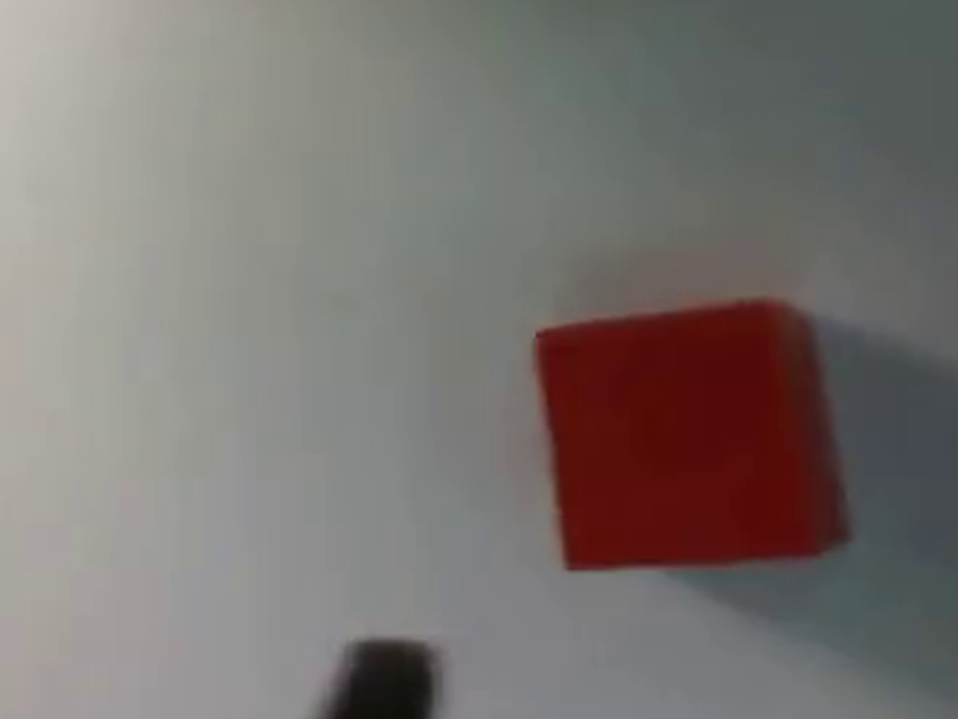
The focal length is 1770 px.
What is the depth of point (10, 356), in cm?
46.2
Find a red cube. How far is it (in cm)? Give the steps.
Position in the image: (691, 417)
Edge pixels: (674, 313), (709, 564)
Span in pixels = √((709 − 674)² + (564 − 313)²) = 253 px
True span ≈ 4.9 cm
Depth = focal length × true span / span in pixels = 1770 × 4.9 / 253 = 34.3 cm
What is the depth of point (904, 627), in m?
0.37
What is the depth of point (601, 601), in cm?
39.6
